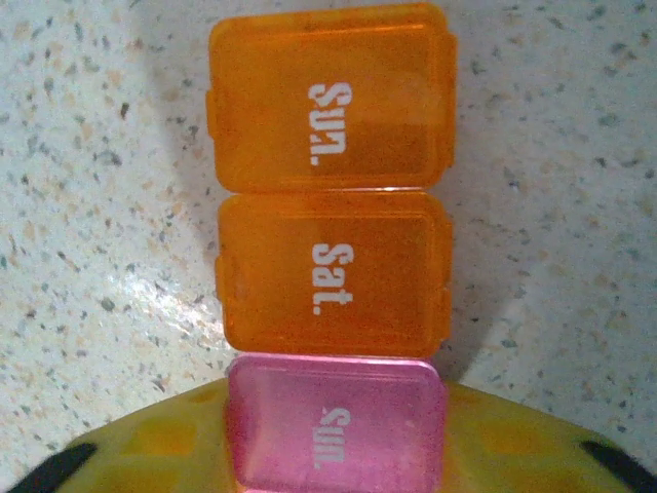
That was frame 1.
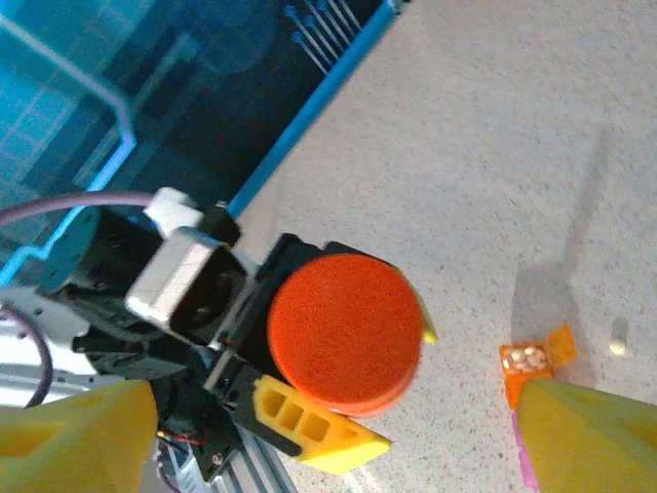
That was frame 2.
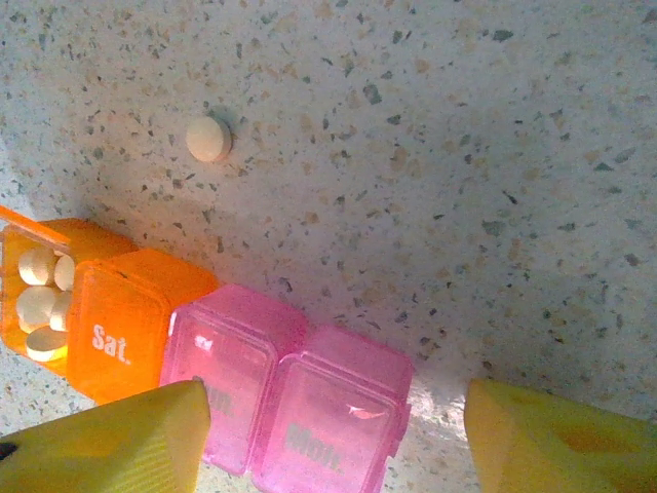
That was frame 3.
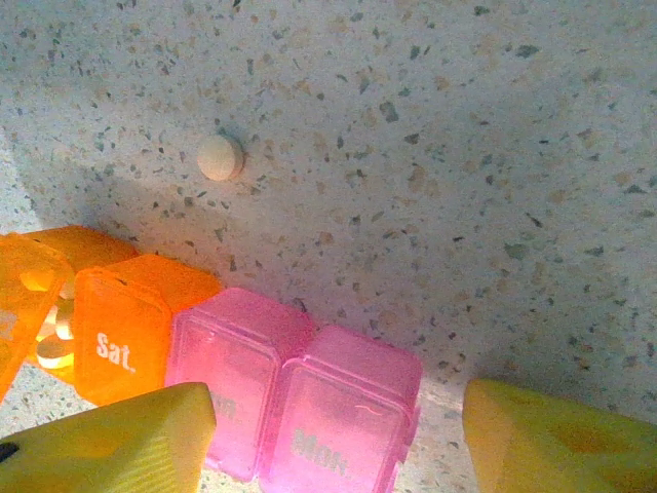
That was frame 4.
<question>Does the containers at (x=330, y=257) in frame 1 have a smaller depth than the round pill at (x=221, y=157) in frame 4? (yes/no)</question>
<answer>yes</answer>
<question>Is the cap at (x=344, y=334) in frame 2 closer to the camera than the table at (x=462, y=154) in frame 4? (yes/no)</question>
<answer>no</answer>
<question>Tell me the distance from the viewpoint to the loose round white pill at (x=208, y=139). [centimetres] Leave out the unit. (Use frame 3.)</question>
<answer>10.1</answer>
